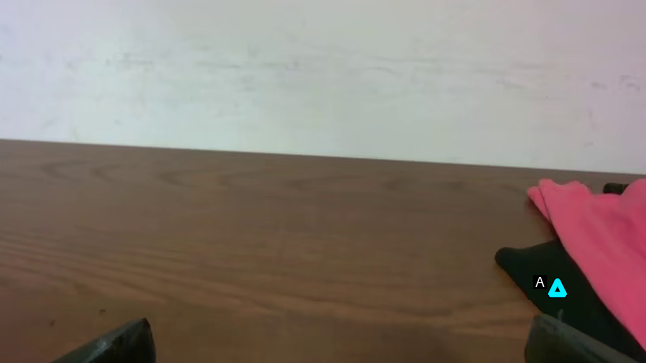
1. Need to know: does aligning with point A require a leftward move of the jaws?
no
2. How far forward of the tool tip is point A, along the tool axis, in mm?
214
